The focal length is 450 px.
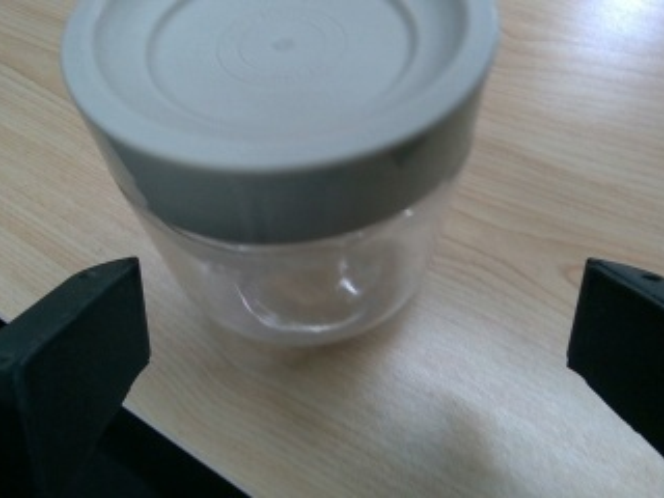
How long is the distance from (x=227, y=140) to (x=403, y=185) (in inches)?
1.11

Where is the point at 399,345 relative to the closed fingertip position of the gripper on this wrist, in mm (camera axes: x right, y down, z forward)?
(16, 22, 29)

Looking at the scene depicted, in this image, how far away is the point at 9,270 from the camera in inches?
6.01

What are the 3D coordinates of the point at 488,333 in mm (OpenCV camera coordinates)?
(49, 27, 144)

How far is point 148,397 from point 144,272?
0.141 ft

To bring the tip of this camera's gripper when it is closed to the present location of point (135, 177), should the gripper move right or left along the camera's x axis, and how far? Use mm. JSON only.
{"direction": "left", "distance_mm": 36}

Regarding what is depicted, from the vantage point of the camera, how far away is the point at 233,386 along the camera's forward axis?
13.4 cm

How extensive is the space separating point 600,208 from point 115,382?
0.552 feet

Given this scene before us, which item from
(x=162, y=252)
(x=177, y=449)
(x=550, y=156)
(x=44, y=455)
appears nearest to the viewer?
(x=44, y=455)

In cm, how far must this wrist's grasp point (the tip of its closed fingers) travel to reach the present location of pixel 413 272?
4.8

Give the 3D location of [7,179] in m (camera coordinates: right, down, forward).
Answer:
(-0.130, -0.028, 0.175)

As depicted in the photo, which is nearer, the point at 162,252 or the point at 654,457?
the point at 654,457

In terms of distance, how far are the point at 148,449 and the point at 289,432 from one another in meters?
0.04

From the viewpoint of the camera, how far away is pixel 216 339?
142 millimetres

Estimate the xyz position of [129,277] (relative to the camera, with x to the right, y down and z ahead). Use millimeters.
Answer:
(-37, 5, 81)

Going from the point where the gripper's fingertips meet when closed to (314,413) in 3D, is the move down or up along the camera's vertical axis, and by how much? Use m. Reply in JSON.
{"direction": "down", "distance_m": 0.039}

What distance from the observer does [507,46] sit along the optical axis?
8.48 inches

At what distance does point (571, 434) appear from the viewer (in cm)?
12.8

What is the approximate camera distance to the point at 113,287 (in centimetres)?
7.6

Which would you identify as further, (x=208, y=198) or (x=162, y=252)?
(x=162, y=252)

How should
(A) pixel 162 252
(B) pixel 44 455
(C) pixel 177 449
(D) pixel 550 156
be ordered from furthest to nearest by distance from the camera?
1. (D) pixel 550 156
2. (A) pixel 162 252
3. (C) pixel 177 449
4. (B) pixel 44 455

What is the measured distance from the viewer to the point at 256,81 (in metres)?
0.08

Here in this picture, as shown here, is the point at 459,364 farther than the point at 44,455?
Yes

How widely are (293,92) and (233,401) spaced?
0.303ft

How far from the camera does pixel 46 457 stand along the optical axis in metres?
0.06

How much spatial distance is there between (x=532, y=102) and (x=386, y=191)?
0.16 metres

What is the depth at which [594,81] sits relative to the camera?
20.3 cm
